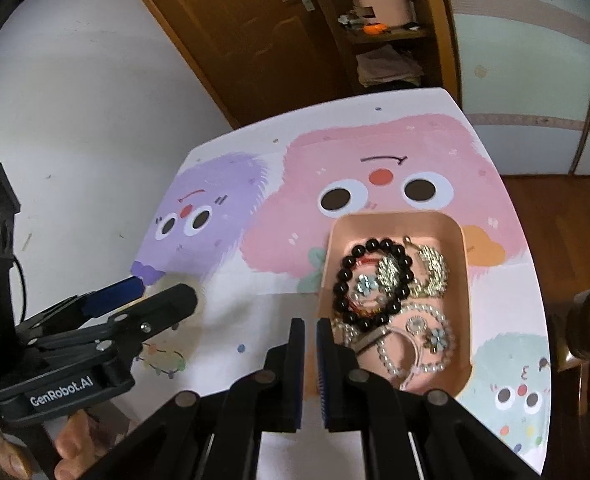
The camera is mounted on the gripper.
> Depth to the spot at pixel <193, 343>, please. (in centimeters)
30.1 cm
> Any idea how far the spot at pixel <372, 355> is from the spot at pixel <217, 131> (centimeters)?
165.7 cm
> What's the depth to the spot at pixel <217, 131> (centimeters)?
152.8 cm
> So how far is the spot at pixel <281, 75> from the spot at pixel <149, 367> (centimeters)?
157.6 cm
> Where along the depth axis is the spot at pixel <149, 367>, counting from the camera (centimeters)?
30.9 cm
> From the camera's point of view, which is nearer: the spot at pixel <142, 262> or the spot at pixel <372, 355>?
the spot at pixel <372, 355>
